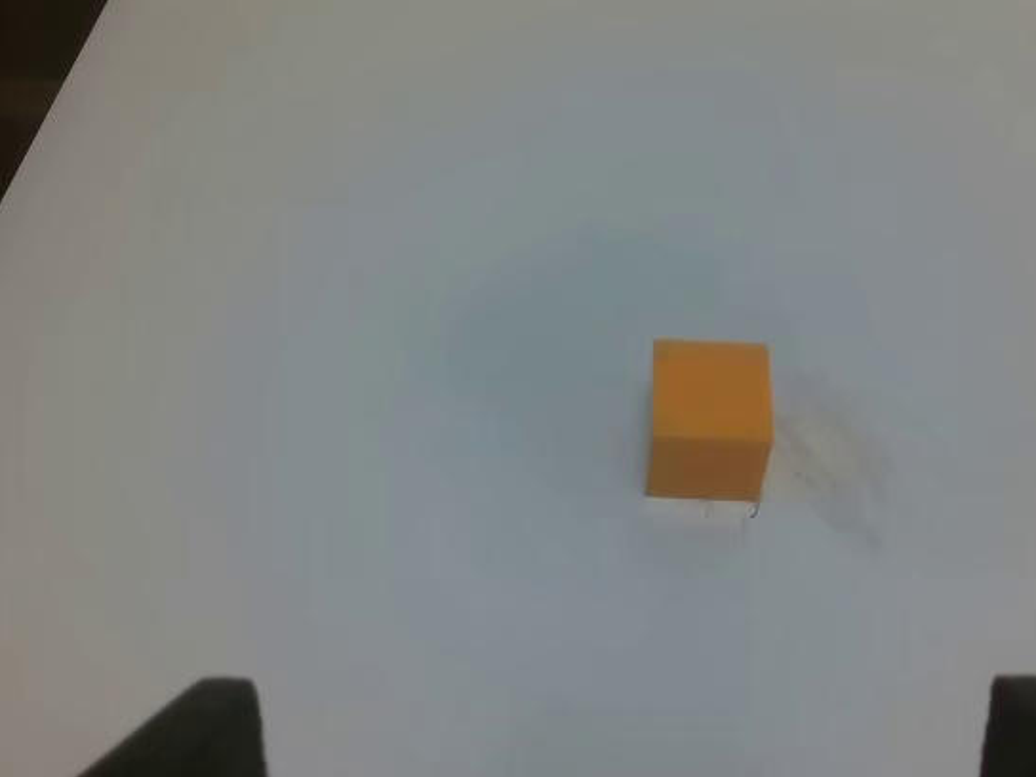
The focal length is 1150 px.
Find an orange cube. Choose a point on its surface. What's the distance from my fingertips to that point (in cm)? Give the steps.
Where the fingertips would meet: pixel (634, 715), depth ≈ 12.4 cm
Orange cube: pixel (713, 416), depth ≈ 37.3 cm
Forward = object depth − fingertip depth = 37.3 − 12.4 = 24.9 cm
Right of the fingertips ≈ 3.2 cm
Down from the fingertips ≈ -3.6 cm
Straight-line distance = √(forward² + right² + down²) = √(24.9² + 3.2² + (-3.6)²) = 25.4 cm
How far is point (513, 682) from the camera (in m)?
0.368
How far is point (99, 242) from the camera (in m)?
0.464
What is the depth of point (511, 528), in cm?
39.9
